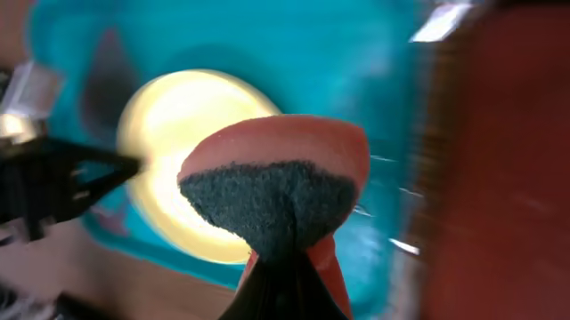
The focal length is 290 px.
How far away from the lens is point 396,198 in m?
0.224

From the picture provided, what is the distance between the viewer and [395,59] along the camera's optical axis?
0.196 metres

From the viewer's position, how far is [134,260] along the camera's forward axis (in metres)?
0.389

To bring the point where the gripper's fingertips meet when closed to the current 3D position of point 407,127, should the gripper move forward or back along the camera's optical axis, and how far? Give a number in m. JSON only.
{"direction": "forward", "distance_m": 0.111}

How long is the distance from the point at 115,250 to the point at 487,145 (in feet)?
1.470

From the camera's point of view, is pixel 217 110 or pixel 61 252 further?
pixel 61 252

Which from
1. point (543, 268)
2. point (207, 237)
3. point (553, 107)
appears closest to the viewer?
point (553, 107)

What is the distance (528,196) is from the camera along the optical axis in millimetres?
188

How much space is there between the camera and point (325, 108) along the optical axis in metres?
0.227

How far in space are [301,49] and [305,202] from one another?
16.3 cm

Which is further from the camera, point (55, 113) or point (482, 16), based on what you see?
point (55, 113)

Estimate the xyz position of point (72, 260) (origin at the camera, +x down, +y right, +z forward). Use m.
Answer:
(0.163, -0.337, 0.459)

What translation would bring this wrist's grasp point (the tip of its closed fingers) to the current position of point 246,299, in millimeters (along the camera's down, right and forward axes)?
(-5, -8, -33)

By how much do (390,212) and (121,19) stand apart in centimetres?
30.8

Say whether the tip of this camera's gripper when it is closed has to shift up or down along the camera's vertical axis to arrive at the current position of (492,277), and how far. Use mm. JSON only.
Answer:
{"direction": "down", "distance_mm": 53}

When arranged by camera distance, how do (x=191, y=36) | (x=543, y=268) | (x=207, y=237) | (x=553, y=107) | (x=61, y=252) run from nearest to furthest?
1. (x=553, y=107)
2. (x=543, y=268)
3. (x=191, y=36)
4. (x=207, y=237)
5. (x=61, y=252)

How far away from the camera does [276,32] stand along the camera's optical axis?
0.737ft

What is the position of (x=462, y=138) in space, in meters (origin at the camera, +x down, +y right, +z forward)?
(-0.014, 0.121, 0.194)

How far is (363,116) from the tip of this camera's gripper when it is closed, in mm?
152

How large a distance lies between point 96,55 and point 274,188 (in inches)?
12.55

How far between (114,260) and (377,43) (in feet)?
1.426

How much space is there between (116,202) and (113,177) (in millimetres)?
111

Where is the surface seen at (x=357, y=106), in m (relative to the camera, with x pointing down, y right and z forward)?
(-0.039, 0.056, 0.216)

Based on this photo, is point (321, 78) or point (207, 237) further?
point (207, 237)

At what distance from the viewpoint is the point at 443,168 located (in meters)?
0.204

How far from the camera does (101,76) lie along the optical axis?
0.315m

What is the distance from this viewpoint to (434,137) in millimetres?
201
